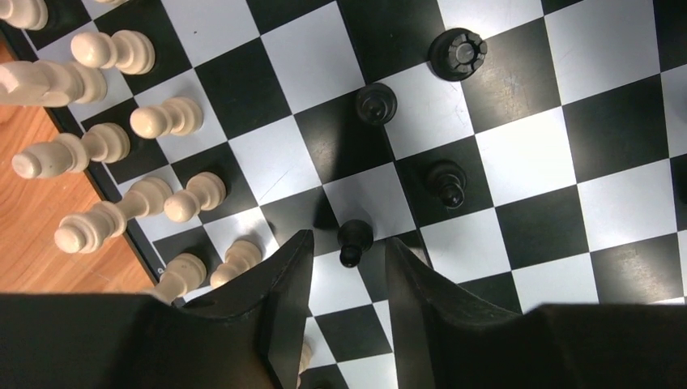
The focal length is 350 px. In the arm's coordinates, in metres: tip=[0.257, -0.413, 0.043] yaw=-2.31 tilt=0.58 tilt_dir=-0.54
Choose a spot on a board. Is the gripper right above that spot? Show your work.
Board: at (559, 126)
Going straight down, the gripper lands at: (348, 241)
Error right in the picture ≈ 0.077 m
Error up in the picture ≈ 0.050 m
Picture right, in the arm's axes = (cos(yaw), sin(yaw)) = (cos(-2.31), sin(-2.31)) = (-0.674, -0.739)
Picture up, in the arm's axes = (-sin(yaw), cos(yaw)) = (0.739, -0.674)
Move = error right × picture right + error up × picture up = 0.077 × (-0.674, -0.739) + 0.050 × (0.739, -0.674) = (-0.015, -0.091) m
Goal = tip + move = (0.257, -0.413) + (-0.015, -0.091) = (0.242, -0.504) m
Distance to move = √((-0.015)² + (-0.091)²) = 0.092 m
Lined up (within 0.02 m)? 0.092 ≥ 0.02, so no
